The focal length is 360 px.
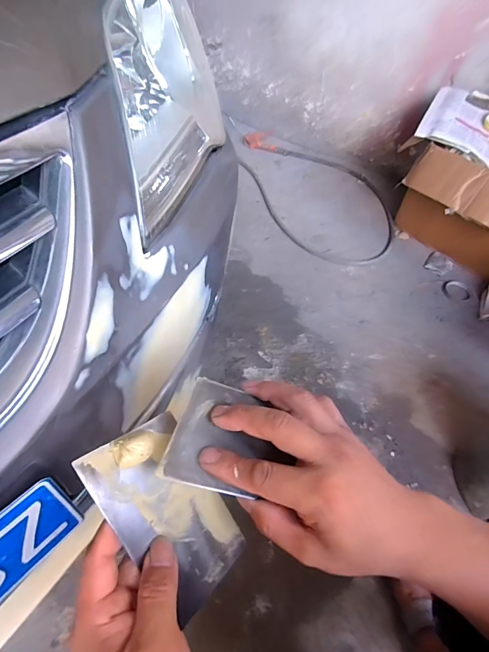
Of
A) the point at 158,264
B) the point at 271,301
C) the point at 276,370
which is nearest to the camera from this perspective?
the point at 158,264

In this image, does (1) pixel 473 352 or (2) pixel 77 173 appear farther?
(1) pixel 473 352

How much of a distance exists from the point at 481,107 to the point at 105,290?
52.00 inches

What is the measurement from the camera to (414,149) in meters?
1.379

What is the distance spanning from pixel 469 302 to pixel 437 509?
1071 mm

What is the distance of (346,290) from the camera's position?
1122 mm

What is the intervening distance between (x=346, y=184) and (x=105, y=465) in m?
1.503

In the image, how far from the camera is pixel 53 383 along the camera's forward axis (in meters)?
0.297

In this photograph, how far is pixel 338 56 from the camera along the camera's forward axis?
1387 millimetres

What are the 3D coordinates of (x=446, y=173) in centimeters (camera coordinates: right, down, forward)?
(56.7, -42.8, 101.4)

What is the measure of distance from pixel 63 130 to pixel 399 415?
2.954ft

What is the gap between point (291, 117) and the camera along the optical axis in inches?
65.59

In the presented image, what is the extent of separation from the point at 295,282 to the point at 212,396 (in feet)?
2.932

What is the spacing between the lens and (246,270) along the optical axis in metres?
1.147

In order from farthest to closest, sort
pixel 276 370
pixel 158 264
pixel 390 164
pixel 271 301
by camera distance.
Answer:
pixel 390 164
pixel 271 301
pixel 276 370
pixel 158 264

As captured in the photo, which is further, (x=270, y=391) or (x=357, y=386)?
(x=357, y=386)

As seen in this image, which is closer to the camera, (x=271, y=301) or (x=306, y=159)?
(x=271, y=301)

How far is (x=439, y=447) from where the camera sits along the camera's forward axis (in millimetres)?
850

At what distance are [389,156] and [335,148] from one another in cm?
25.6

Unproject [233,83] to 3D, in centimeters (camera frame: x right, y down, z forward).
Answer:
(-5.7, -121.4, 178.8)

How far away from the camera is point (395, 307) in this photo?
1103 mm

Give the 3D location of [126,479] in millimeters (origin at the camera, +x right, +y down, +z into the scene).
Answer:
(-79, 102, 241)

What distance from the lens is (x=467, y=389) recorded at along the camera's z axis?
36.50 inches
